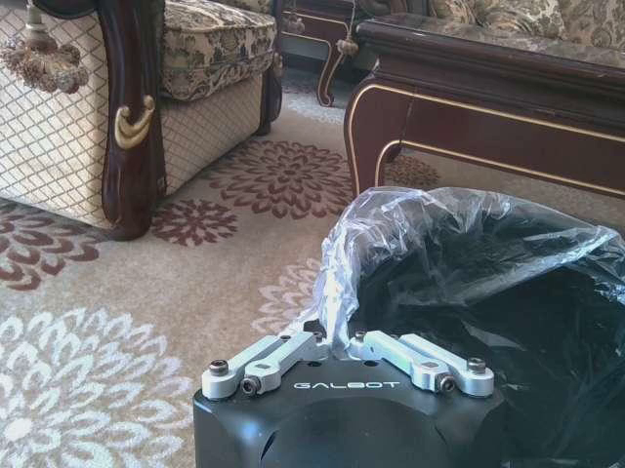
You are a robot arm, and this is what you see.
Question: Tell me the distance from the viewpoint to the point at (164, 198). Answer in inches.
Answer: Close to 40.8 in.

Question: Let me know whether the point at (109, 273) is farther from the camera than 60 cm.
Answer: yes

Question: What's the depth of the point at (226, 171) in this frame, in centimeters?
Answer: Depth: 122.8 cm.

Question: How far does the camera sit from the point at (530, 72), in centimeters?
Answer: The point at (530, 72) sits about 62.0 cm away.

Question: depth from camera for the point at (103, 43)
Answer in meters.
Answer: The camera is 0.642 m from the point at (103, 43).

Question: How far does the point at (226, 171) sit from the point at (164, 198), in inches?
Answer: 9.9 in or so.

